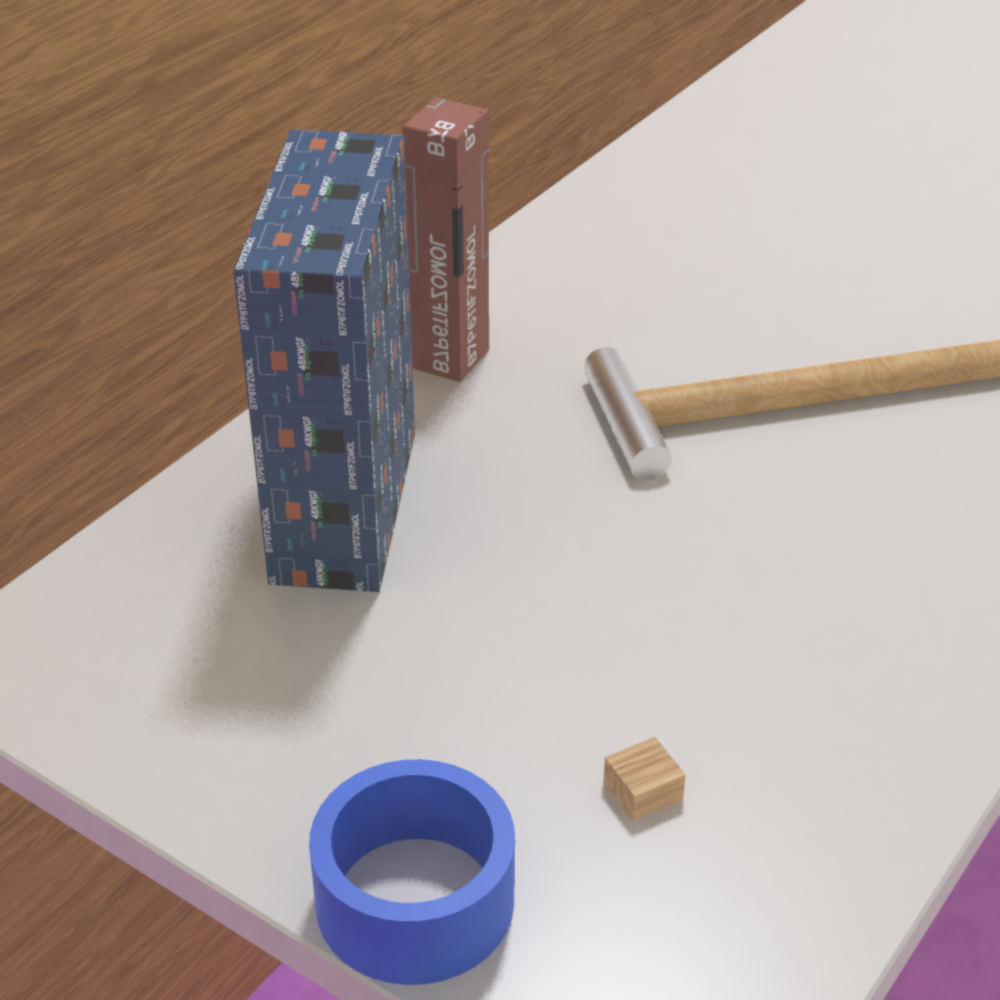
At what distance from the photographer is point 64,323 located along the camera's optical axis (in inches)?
50.39

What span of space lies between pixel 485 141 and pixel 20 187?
12.97 inches

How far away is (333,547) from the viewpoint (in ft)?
3.286

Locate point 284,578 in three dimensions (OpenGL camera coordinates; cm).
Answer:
(-12.5, -4.6, -102.1)

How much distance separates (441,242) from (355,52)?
1.297 ft

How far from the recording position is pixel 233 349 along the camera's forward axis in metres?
1.459

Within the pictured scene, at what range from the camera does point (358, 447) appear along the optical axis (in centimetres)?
95.3

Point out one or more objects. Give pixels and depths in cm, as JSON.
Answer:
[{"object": "hammer", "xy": [765, 392], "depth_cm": 113.9}, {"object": "block", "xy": [644, 778], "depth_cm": 88.7}]

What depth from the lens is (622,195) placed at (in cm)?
137.3

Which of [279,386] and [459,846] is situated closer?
[459,846]

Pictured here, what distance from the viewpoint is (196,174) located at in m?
1.339

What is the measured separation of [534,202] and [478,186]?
25.6 cm

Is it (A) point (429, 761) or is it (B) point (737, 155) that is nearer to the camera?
(A) point (429, 761)

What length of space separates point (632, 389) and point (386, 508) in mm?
201

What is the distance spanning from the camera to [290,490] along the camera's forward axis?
978 millimetres

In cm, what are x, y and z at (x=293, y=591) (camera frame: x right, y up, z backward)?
(-12.0, -5.3, -102.2)

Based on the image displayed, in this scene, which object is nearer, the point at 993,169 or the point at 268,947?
the point at 268,947

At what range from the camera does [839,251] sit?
131.0 centimetres
